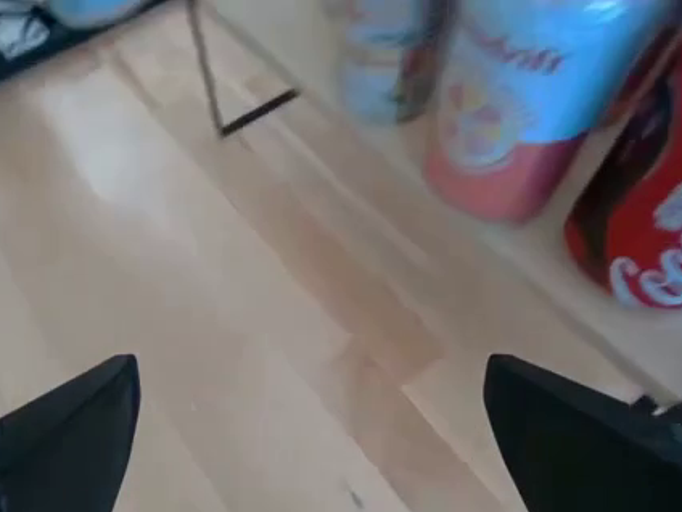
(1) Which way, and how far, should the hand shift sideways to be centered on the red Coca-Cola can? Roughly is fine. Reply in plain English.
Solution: 5 in right or so.
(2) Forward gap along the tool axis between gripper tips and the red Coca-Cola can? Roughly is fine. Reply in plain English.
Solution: Close to 3 in.
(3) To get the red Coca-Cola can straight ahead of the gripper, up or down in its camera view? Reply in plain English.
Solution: Camera frame says up.
